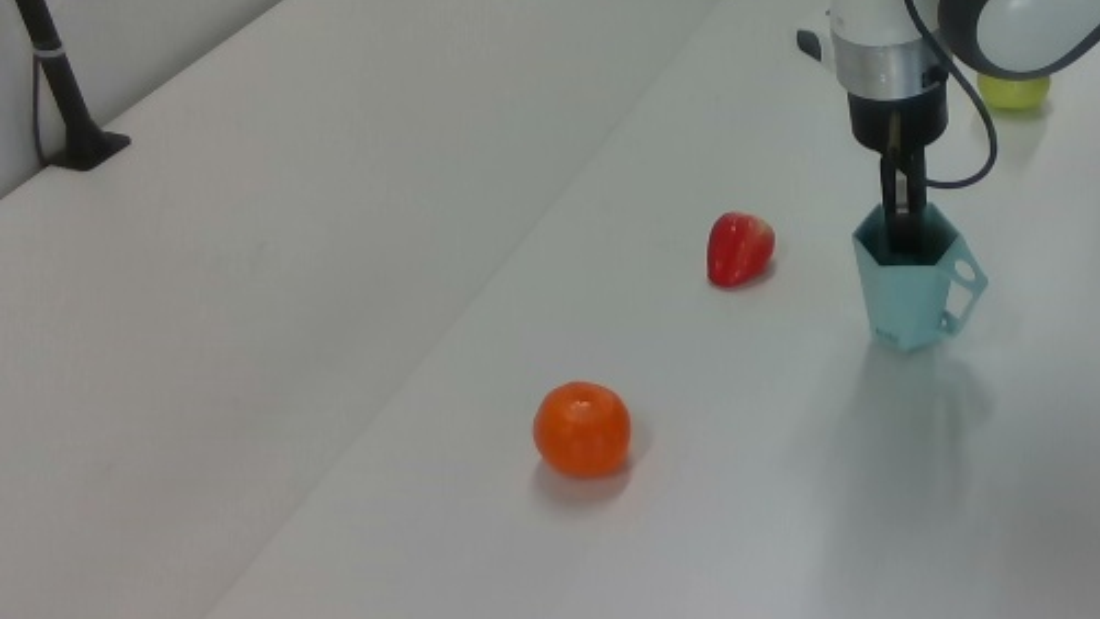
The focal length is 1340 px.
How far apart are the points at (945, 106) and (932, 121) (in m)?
0.018
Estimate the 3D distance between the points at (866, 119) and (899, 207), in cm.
7.2
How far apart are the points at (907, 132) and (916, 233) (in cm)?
9.4
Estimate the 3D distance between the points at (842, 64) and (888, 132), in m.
0.063
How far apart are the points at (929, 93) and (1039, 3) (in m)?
0.182
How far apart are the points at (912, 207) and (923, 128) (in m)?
0.062
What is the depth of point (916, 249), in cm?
109.5
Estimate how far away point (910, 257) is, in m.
1.103
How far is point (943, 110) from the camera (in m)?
1.004
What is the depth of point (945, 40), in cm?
95.6
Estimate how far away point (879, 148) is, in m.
1.011
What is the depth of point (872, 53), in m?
0.946
